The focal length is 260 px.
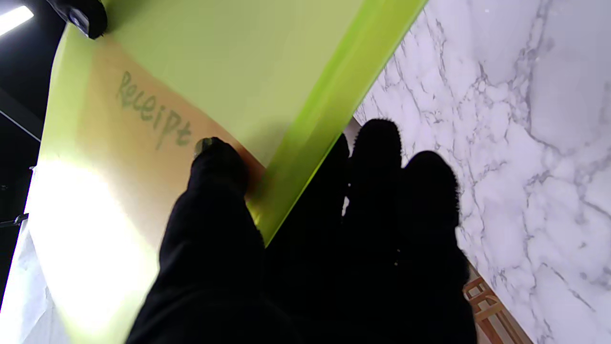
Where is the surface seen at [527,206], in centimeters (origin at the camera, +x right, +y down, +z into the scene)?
(22.0, 2.2, 24.9)

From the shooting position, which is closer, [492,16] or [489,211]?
[492,16]

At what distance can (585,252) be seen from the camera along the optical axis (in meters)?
0.209

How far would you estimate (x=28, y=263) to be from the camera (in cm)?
71.6

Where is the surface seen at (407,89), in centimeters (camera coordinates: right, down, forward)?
(15.3, -13.2, 36.9)

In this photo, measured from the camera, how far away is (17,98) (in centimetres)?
261.8

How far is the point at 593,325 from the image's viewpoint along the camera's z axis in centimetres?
22.8

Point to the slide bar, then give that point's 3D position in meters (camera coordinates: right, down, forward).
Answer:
[329, 100], at (0.011, -0.031, 0.098)

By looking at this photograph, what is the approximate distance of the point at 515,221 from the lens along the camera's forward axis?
0.898ft

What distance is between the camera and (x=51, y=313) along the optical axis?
0.620 metres

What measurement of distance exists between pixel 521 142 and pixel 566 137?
39 mm

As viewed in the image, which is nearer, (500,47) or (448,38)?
(500,47)

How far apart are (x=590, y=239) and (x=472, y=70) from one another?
0.558 ft

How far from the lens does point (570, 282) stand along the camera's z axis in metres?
0.235

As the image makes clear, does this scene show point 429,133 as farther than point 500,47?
Yes

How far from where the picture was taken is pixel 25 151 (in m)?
2.580

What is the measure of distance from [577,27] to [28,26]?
468.2 centimetres

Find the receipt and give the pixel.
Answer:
(138, 143)

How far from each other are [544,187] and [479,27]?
5.83 inches
